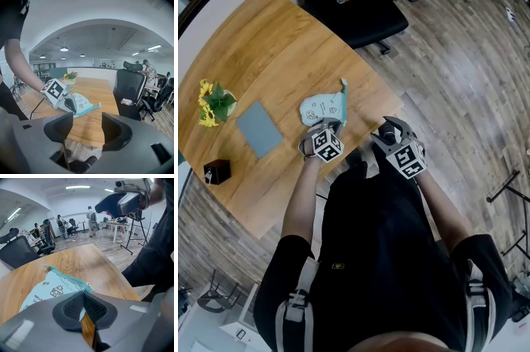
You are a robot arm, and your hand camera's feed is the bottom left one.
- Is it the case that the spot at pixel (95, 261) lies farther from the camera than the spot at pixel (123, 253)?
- nope
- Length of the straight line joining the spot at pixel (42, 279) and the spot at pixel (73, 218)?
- 429.5 cm
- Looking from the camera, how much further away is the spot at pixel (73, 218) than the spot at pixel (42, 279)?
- 269.9 cm
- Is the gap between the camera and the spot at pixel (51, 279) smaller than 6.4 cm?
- nope
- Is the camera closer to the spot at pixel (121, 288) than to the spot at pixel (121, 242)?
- yep
